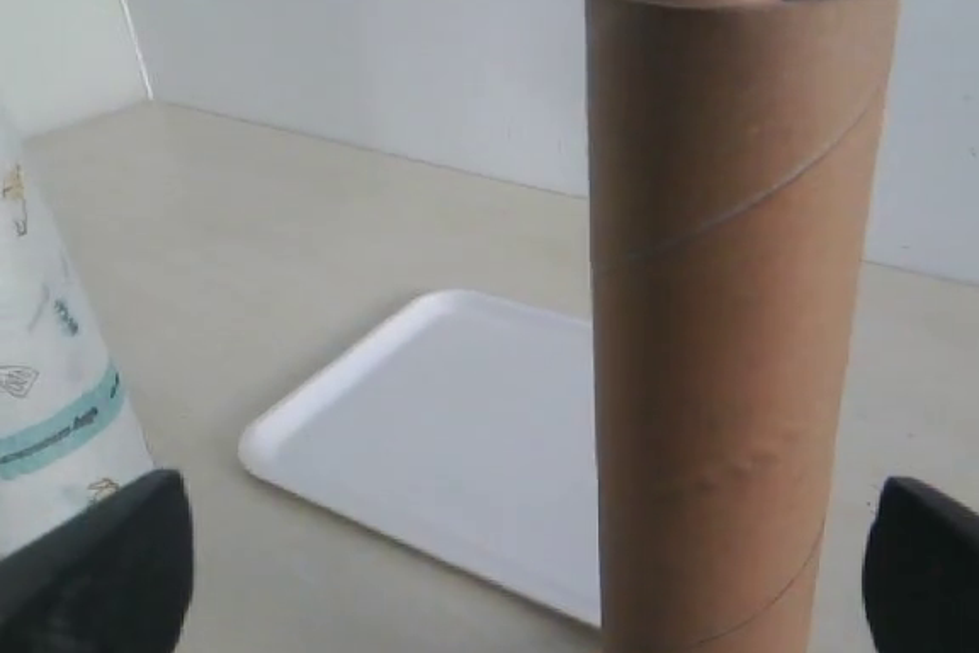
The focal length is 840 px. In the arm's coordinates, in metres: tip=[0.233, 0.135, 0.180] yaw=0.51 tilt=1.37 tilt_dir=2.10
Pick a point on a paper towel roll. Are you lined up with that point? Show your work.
Paper towel roll: pixel (73, 446)
Spot straight below the gripper: below the picture
Gap right in the picture ≈ -0.215 m
Gap up in the picture ≈ 0.201 m
Picture right, in the arm's axes = (cos(yaw), sin(yaw)) = (cos(0.51), sin(0.51)) = (0.873, 0.488)
Picture up, in the arm's axes = (-sin(yaw), cos(yaw)) = (-0.488, 0.873)
Move = gap right × picture right + gap up × picture up = -0.215 × (0.873, 0.488) + 0.201 × (-0.488, 0.873) = (-0.286, 0.071) m
Goal = tip + move = (0.233, 0.135) + (-0.286, 0.071) = (-0.053, 0.206) m
Length of the move = √((-0.286)² + 0.071²) = 0.295 m
Lined up (within 0.02 m)? 0.295 ≥ 0.02, so no
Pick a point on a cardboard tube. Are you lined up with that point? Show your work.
Cardboard tube: pixel (738, 114)
Spot straight below the gripper: below the picture
Gap right in the picture ≈ 0.034 m
Gap up in the picture ≈ 0.036 m
Picture right, in the arm's axes = (cos(yaw), sin(yaw)) = (cos(0.51), sin(0.51)) = (0.873, 0.488)
Picture up, in the arm's axes = (-sin(yaw), cos(yaw)) = (-0.488, 0.873)
Move = gap right × picture right + gap up × picture up = 0.034 × (0.873, 0.488) + 0.036 × (-0.488, 0.873) = (0.012, 0.048) m
Goal = tip + move = (0.233, 0.135) + (0.012, 0.048) = (0.245, 0.183) m
Length of the move = √(0.012² + 0.048²) = 0.049 m
Lined up (within 0.02 m)? 0.049 ≥ 0.02, so no
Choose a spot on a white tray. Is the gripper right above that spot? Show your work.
White tray: pixel (444, 436)
Spot straight below the gripper: below the picture
Gap right in the picture ≈ -0.065 m
Gap up in the picture ≈ 0.262 m
Picture right, in the arm's axes = (cos(yaw), sin(yaw)) = (cos(0.51), sin(0.51)) = (0.873, 0.488)
Picture up, in the arm's axes = (-sin(yaw), cos(yaw)) = (-0.488, 0.873)
Move = gap right × picture right + gap up × picture up = -0.065 × (0.873, 0.488) + 0.262 × (-0.488, 0.873) = (-0.185, 0.197) m
Goal = tip + move = (0.233, 0.135) + (-0.185, 0.197) = (0.048, 0.332) m
Length of the move = √((-0.185)² + 0.197²) = 0.270 m
Lined up (within 0.02 m)? 0.270 ≥ 0.02, so no
